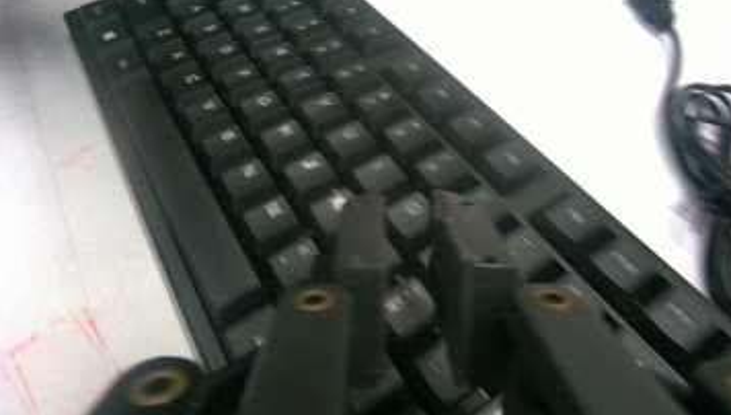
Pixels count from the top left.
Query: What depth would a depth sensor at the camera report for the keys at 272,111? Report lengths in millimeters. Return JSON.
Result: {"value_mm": 167}
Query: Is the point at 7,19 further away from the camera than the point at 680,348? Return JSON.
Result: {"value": true}
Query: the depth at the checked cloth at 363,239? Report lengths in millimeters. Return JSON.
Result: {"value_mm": null}
